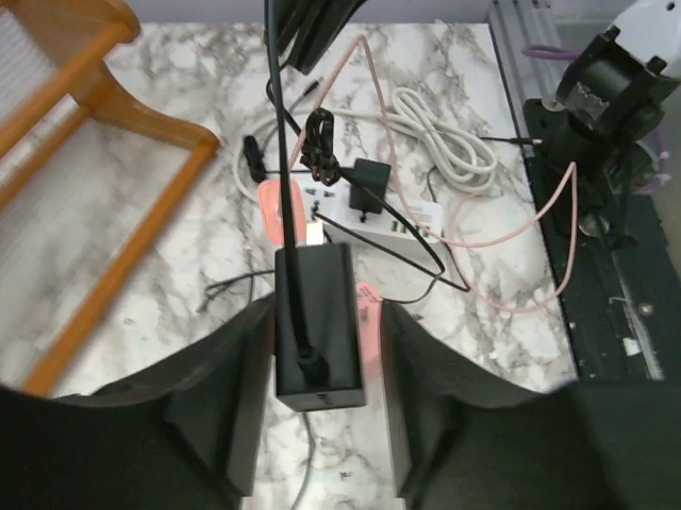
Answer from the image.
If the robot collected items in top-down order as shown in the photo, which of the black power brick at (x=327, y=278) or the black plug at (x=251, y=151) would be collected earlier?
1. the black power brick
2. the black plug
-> 2
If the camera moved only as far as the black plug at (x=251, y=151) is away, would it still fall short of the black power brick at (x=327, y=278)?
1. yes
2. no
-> 2
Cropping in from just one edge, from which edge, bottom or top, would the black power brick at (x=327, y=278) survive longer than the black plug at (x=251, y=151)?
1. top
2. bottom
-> 1
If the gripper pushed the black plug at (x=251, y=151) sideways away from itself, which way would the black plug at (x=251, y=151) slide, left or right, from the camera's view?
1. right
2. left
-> 2
